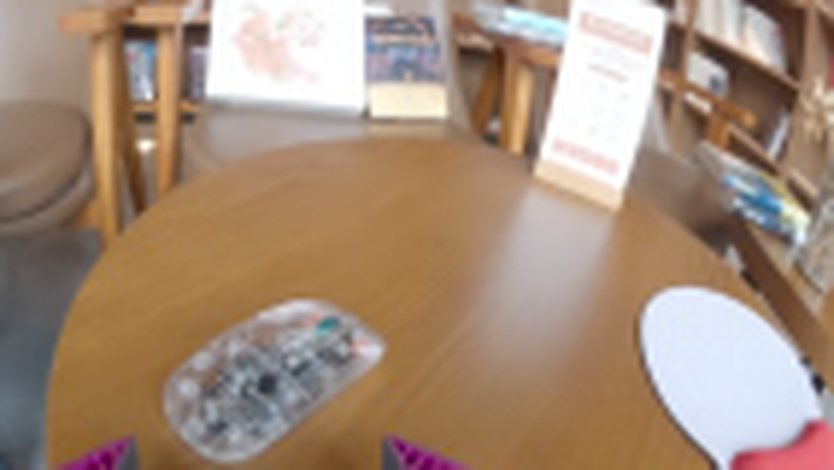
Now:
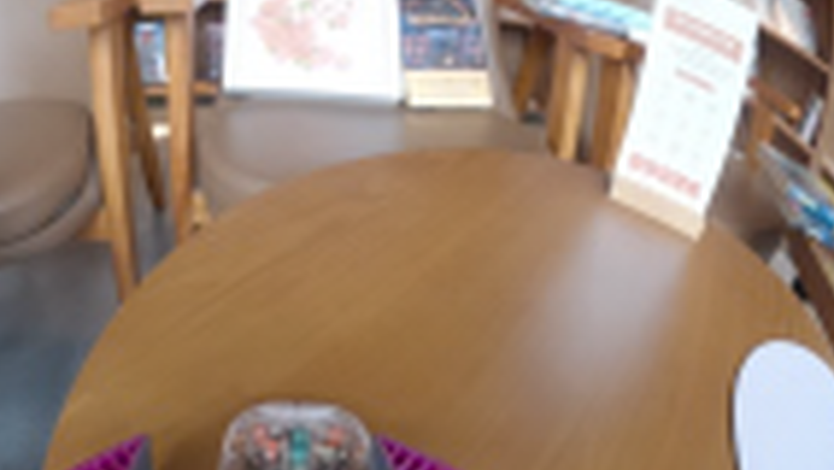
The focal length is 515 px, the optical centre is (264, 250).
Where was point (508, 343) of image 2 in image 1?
[427, 262]
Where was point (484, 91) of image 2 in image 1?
[441, 104]
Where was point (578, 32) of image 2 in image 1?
[522, 46]
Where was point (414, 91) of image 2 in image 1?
[375, 103]
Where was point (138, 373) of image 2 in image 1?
[138, 269]
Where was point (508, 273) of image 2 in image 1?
[432, 219]
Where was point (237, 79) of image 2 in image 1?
[218, 88]
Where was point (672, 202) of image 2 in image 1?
[593, 179]
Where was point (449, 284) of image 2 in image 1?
[382, 224]
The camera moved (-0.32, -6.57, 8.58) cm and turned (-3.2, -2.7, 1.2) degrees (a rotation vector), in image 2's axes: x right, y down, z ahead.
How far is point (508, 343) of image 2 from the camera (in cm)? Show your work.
Same point in image 1: (427, 262)
Lens distortion: too large to triangulate
Depth ≈ 26.1 cm
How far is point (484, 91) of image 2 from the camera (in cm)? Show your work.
Same point in image 1: (441, 104)
Lens distortion: too large to triangulate
Depth ≈ 79.8 cm
